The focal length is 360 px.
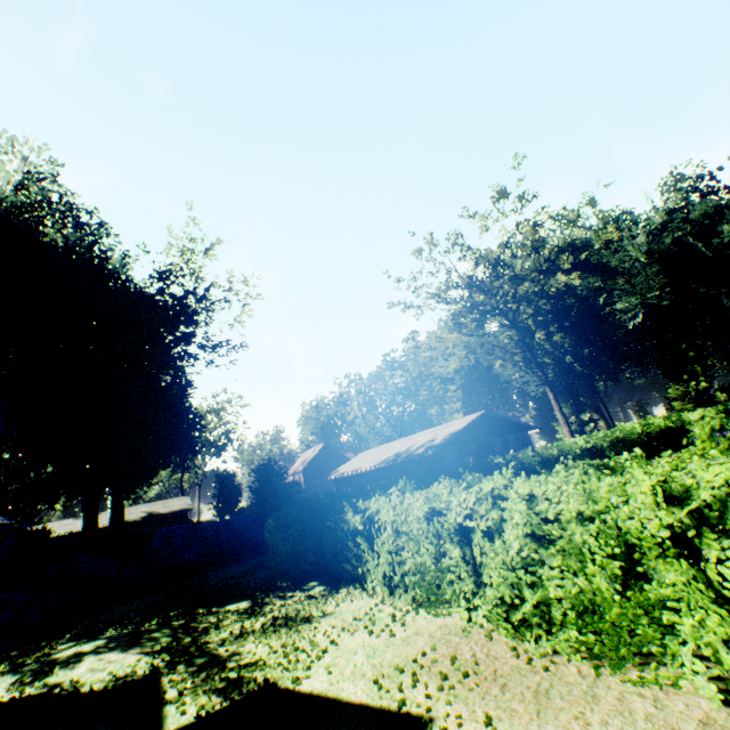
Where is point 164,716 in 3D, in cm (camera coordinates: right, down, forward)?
(-316, 555, 575)

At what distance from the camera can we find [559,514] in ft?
18.2

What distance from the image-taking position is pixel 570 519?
16.4ft

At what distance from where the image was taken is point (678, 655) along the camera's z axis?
4.16m

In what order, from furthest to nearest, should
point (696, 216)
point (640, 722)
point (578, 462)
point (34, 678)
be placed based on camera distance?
point (696, 216), point (34, 678), point (578, 462), point (640, 722)

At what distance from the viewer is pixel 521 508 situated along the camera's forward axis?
5637 millimetres

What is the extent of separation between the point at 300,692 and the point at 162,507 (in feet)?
190

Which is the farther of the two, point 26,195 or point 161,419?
point 161,419

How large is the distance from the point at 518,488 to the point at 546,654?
222 cm

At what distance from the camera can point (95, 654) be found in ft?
27.5

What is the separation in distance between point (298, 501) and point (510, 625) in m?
22.9

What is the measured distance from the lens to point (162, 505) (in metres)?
54.0

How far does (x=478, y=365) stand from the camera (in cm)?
7956

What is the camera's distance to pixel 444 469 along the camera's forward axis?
86.6ft

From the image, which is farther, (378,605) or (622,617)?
(378,605)

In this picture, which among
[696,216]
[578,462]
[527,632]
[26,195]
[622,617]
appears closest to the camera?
[622,617]

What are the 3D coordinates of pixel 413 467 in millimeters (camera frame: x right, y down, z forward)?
(3924, 8264, 29547)

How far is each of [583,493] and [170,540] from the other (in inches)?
871

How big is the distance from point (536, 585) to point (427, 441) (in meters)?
24.4

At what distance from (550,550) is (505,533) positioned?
3.48 ft

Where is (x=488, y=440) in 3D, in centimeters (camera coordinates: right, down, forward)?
(995, 610, 2936)

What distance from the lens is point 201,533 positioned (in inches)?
828

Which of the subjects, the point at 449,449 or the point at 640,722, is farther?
the point at 449,449
